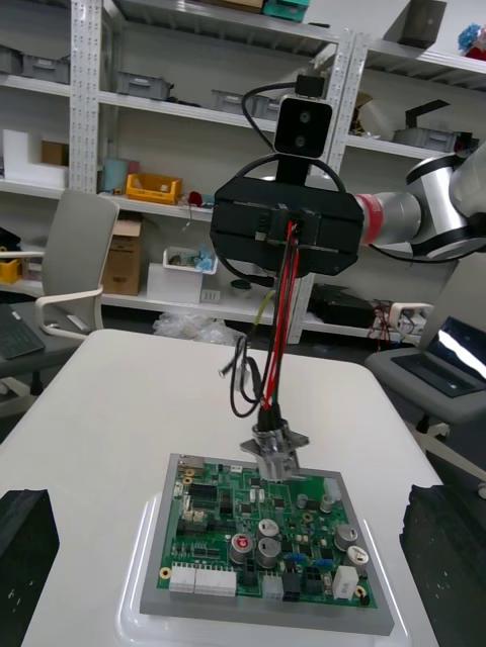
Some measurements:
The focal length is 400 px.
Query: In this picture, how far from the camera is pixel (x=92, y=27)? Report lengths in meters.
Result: 2.1
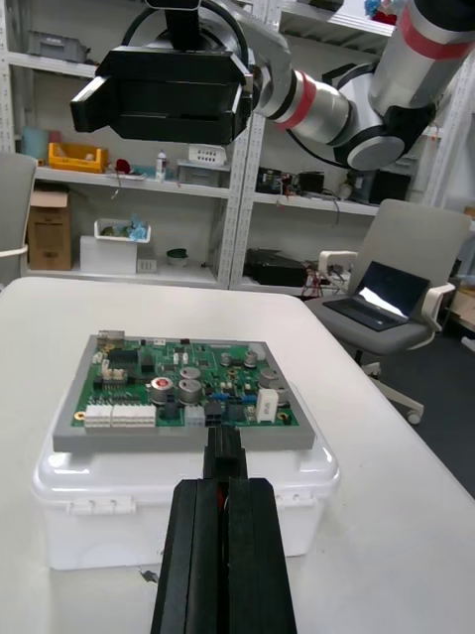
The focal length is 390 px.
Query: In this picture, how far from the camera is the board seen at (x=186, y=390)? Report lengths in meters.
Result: 0.3
